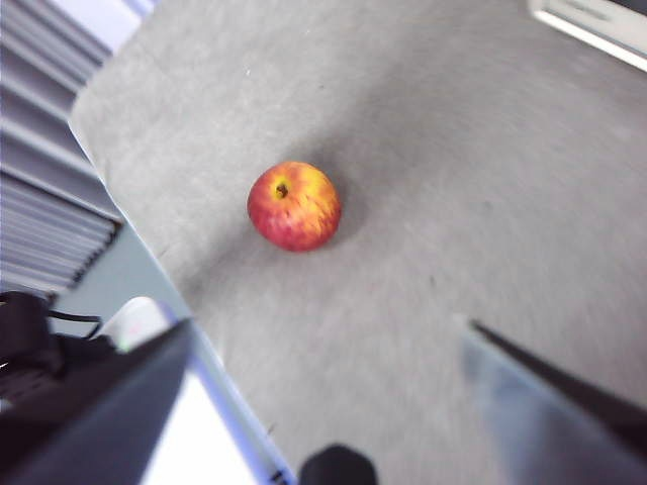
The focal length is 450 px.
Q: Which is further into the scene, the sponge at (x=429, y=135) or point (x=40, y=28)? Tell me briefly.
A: I don't see a sponge.
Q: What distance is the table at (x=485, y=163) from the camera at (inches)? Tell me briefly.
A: Roughly 14.4 in from the viewpoint.
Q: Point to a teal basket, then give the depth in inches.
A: I can't see the teal basket here.
